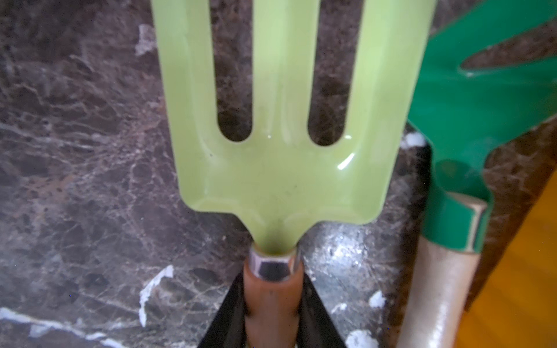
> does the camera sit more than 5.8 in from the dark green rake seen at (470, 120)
nope
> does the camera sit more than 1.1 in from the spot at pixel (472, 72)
yep
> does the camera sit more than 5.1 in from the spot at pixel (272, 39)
nope
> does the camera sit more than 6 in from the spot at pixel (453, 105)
nope
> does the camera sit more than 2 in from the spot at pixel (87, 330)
yep
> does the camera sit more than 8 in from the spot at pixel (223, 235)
nope
